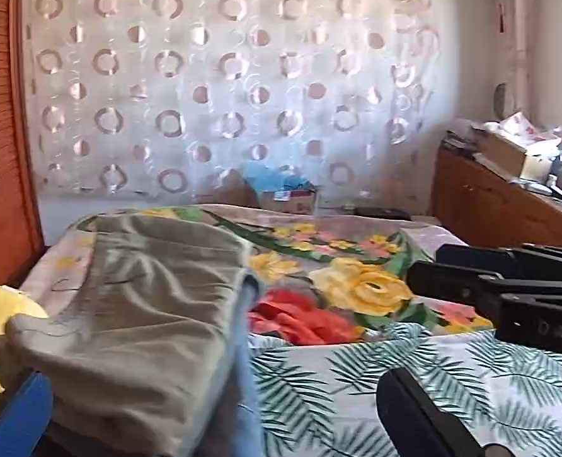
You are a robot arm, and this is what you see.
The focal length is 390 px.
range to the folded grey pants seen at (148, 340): 213 mm.
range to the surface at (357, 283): 1090 mm.
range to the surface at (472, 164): 1870 mm.
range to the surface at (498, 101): 1979 mm.
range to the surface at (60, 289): 795 mm.
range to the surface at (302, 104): 1950 mm.
